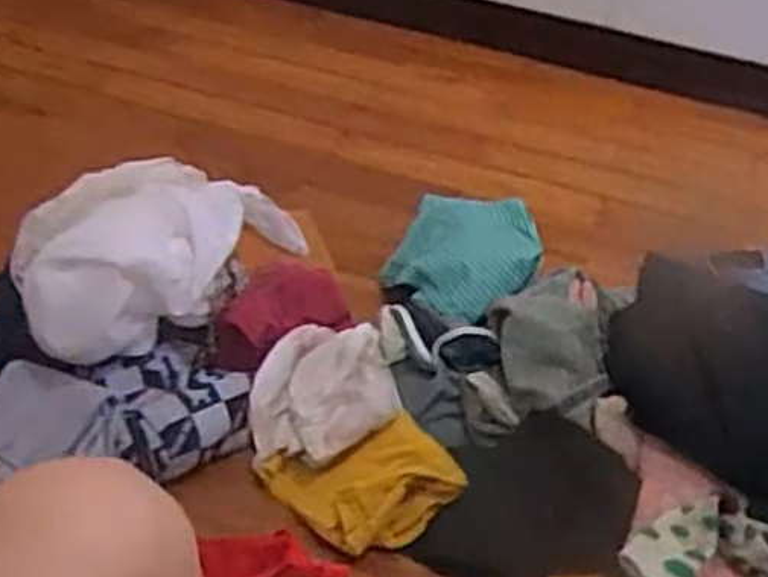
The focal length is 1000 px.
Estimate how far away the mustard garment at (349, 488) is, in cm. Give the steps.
Edge pixels: (281, 504), (450, 454)
Actual size ≈ 18.1 cm
Apparent size = √((450 − 281)² + (504 − 454)²) = 176 px
Depth = focal length × actual size ÷ apparent size = 1000 × 18.1 ÷ 176 = 102.8 cm
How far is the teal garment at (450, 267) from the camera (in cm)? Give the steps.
Edge pixels: (383, 263), (539, 263)
Actual size ≈ 20.6 cm
Apparent size = 539 − 383 = 156 px
Depth = focal length × actual size ÷ apparent size = 1000 × 20.6 ÷ 156 = 132.1 cm
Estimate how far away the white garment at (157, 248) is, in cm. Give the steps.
Edge pixels: (31, 336), (287, 212)
Actual size ≈ 32.5 cm
Apparent size = √((287 − 31)² + (336 − 212)²) = 284 px
Depth = focal length × actual size ÷ apparent size = 1000 × 32.5 ÷ 284 = 114.4 cm
